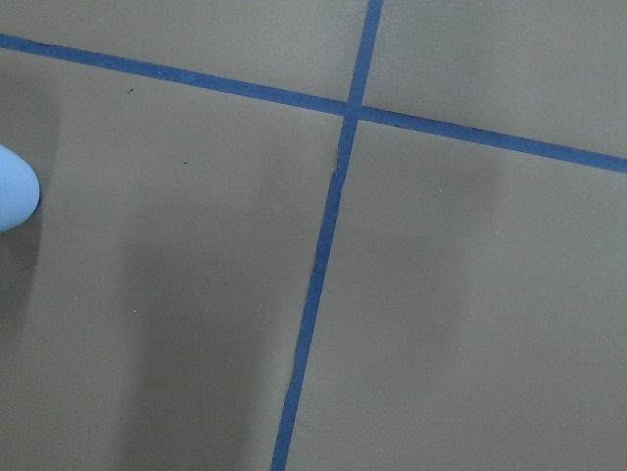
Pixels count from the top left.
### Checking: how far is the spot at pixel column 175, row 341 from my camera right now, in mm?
approx. 326 millimeters

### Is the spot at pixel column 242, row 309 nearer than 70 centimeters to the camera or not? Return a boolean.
true

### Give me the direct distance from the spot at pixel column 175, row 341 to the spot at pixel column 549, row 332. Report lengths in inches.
approx. 10.5 inches

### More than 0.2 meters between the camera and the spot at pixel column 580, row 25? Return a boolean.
true

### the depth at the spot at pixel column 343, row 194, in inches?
approx. 12.8 inches

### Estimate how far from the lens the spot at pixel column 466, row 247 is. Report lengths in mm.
approx. 324 millimeters

